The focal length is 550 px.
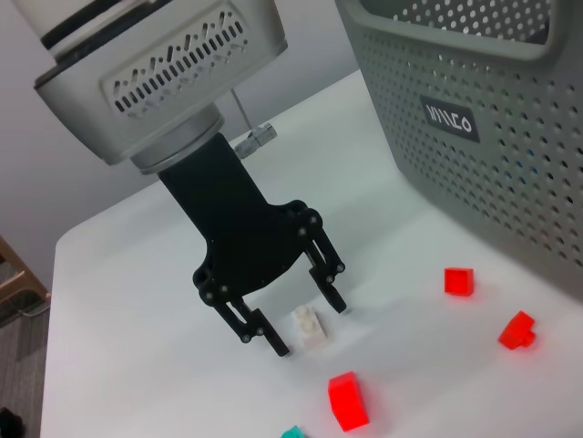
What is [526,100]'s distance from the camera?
0.826 ft

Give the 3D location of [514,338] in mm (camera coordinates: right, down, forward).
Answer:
(119, 63, 305)

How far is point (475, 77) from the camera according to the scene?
27.6 centimetres

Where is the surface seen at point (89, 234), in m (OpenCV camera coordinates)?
(-0.252, 0.014, 0.675)

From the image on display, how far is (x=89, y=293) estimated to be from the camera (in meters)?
0.558

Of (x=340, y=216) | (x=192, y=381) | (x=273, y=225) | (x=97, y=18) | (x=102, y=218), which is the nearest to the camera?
(x=97, y=18)

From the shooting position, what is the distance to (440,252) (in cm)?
39.6

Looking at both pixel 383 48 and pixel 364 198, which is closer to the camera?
pixel 383 48

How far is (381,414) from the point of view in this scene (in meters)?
0.311

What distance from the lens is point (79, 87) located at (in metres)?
0.223

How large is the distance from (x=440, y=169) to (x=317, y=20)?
448mm

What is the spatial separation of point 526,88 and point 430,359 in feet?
0.534

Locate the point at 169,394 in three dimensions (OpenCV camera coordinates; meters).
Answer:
(-0.089, 0.121, 0.392)

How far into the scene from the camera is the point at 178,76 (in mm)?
234

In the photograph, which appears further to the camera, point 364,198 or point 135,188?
point 135,188

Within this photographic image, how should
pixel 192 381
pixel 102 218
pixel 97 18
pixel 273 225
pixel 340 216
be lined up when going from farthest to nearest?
pixel 102 218 > pixel 340 216 > pixel 192 381 > pixel 273 225 > pixel 97 18

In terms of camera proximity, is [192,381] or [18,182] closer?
[192,381]

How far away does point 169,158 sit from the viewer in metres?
0.266

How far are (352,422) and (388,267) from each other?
131mm

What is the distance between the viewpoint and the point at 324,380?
34.6cm

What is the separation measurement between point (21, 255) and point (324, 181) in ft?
1.684

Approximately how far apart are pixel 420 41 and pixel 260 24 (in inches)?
3.92

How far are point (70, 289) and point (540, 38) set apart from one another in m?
0.514
